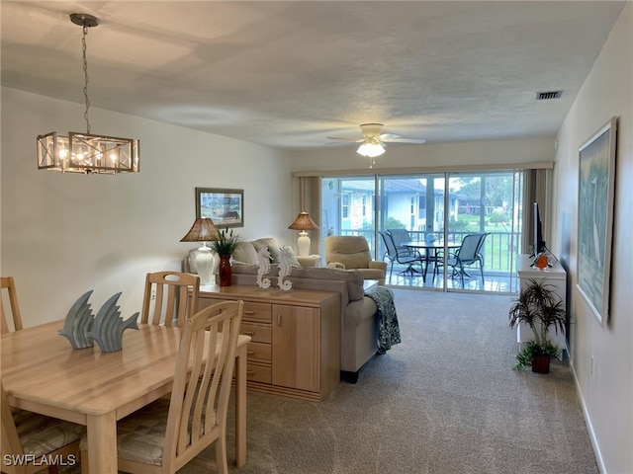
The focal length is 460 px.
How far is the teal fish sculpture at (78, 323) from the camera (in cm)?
235.4
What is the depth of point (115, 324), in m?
2.318
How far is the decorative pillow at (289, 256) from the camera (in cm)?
381.6
